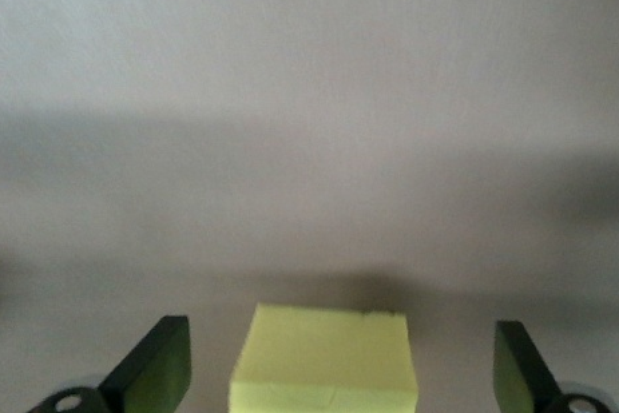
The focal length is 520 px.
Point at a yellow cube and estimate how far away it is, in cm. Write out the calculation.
Pixel: (324, 382)
Edge pixels: (230, 384), (417, 394)
Apparent size = √((417 − 230)² + (394 − 384)²) = 187 px
Actual size ≈ 6.1 cm
Depth = focal length × actual size / apparent size = 520 × 6.1 / 187 = 17.0 cm
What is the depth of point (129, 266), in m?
0.22
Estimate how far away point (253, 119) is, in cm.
21.2
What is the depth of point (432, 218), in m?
0.22
